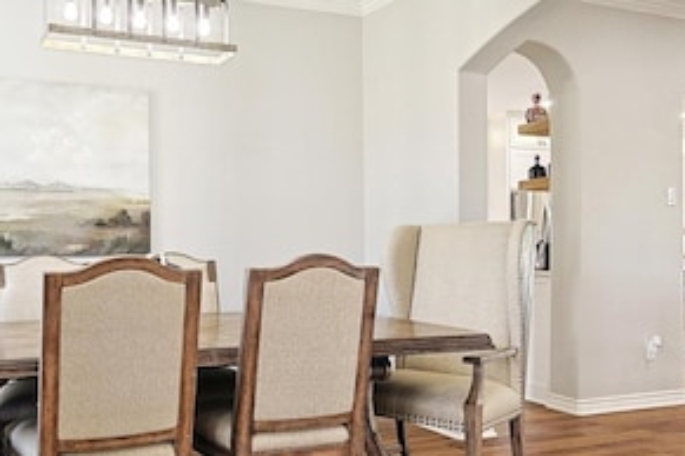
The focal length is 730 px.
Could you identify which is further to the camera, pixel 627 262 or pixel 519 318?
pixel 627 262

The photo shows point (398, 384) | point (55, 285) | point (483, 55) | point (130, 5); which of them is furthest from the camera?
point (483, 55)

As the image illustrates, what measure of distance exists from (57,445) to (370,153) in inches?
137

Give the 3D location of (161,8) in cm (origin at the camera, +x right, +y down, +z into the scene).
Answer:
(-71, -87, 281)

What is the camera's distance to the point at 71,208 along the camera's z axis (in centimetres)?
398

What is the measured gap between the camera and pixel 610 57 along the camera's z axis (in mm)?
5136

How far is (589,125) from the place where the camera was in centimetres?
504

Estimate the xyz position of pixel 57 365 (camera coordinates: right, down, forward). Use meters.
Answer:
(-0.76, 0.37, 1.86)

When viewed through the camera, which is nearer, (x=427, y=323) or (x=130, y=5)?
(x=130, y=5)

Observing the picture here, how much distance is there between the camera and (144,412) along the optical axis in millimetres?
2028

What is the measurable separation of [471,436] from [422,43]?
2561 millimetres

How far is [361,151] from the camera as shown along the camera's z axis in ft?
16.7

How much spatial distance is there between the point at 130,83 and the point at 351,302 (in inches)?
97.9

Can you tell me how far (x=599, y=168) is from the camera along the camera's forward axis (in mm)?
5055

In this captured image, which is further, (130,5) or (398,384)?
(398,384)

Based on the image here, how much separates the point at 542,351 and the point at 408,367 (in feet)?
5.88

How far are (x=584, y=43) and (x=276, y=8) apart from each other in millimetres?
1924

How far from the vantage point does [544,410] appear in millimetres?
5062

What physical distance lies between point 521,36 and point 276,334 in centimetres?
264

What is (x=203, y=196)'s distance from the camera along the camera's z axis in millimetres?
4468

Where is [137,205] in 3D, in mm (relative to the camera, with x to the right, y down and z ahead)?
(-1214, -134, 4203)

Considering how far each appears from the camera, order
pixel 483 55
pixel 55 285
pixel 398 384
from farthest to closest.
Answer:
pixel 483 55
pixel 398 384
pixel 55 285

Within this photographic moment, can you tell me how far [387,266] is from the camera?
4.00 meters
